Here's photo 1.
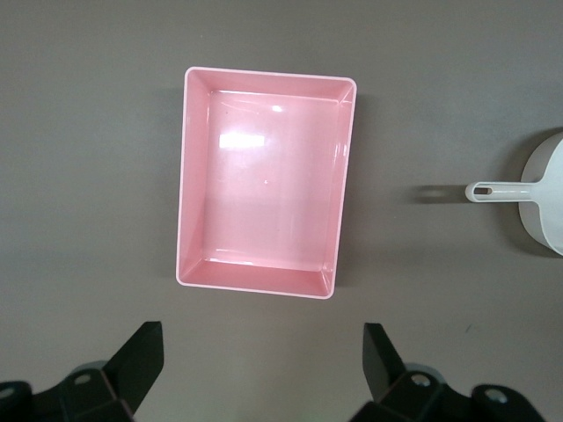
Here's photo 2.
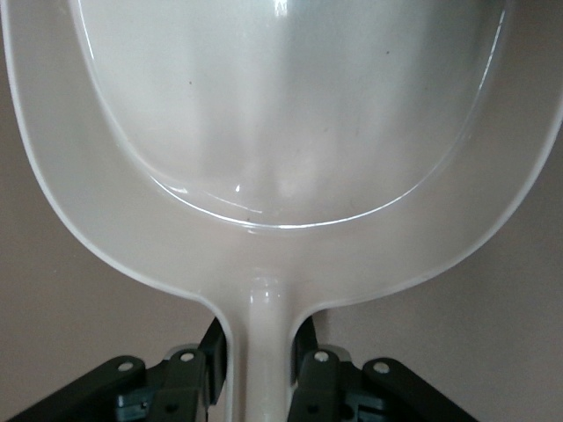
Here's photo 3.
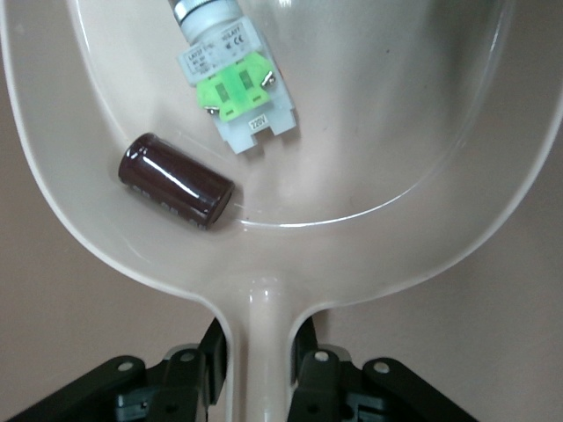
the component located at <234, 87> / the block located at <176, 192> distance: 62mm
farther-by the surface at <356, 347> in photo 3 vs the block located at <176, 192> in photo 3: 31mm
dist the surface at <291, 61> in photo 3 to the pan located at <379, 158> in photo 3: 71mm
